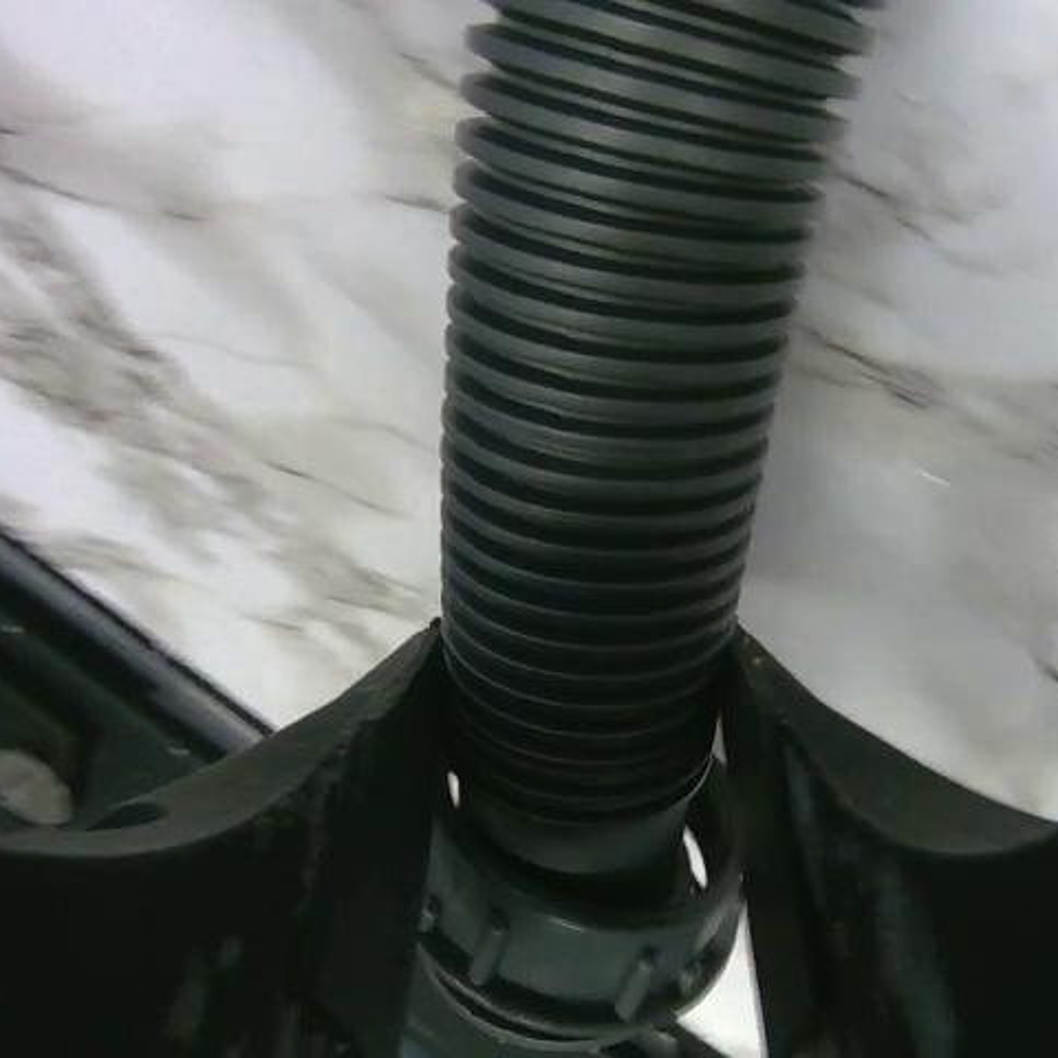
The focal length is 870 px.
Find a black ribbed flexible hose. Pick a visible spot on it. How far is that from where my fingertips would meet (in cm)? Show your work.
Where the fingertips would meet: pixel (585, 648), depth ≈ 14.9 cm
Black ribbed flexible hose: pixel (646, 142), depth ≈ 9.1 cm
Forward = object depth - fingertip depth = 9.1 - 14.9 = -5.8 cm
Right of the fingertips ≈ 0.9 cm
Down from the fingertips ≈ -6.1 cm
Total distance = sqrt(forward^2 + right^2 + down^2) = sqrt((-5.8)^2 + 0.9^2 + (-6.1)^2) = 8.5 cm
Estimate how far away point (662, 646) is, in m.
0.114
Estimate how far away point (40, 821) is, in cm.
28.2
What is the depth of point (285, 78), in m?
0.148
